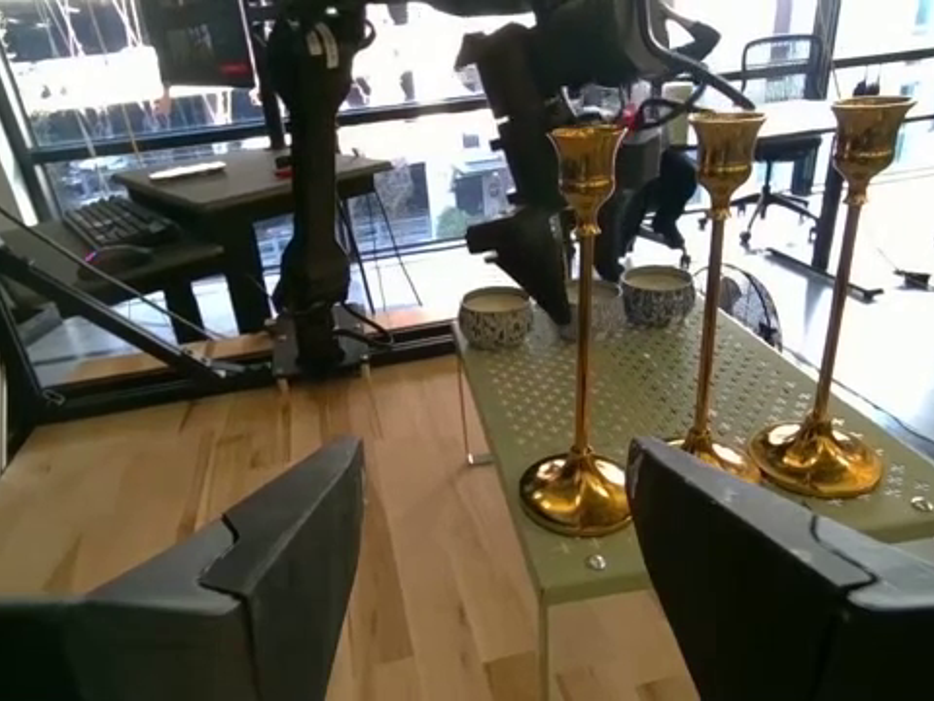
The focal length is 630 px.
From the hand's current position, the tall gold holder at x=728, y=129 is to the right.
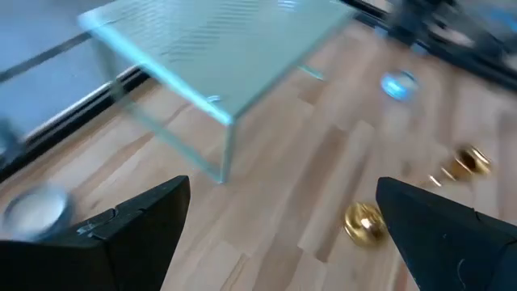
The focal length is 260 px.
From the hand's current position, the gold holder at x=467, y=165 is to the right.
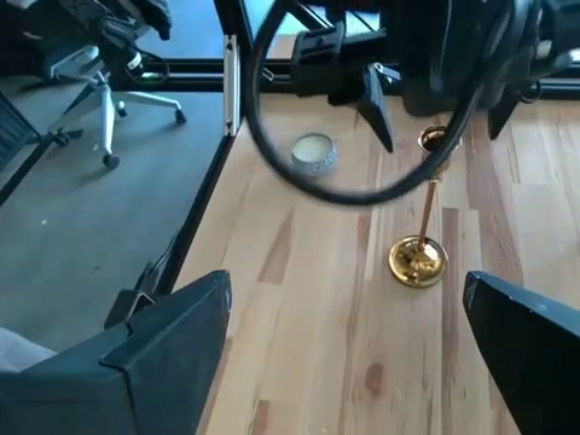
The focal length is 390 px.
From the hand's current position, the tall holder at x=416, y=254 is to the right.
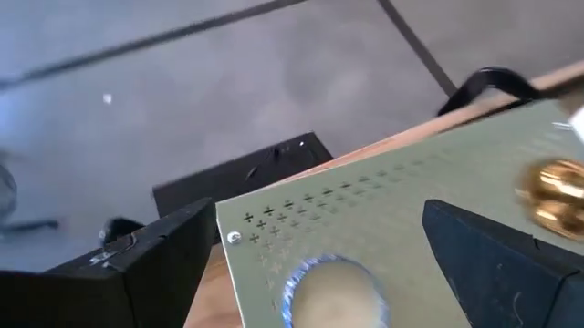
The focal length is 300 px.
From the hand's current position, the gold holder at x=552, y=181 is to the right.
